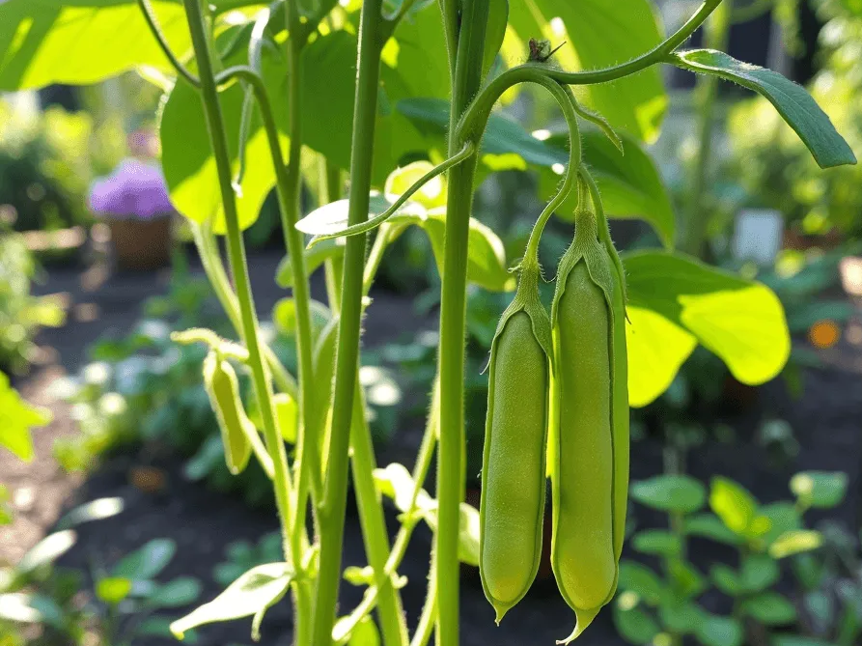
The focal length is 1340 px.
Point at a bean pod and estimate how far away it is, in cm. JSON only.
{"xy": [586, 424], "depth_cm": 28.1}
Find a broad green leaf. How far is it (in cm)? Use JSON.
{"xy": [583, 18], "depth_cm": 34.6}
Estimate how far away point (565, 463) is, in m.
0.282
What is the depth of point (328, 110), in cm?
33.5
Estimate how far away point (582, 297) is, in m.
0.280
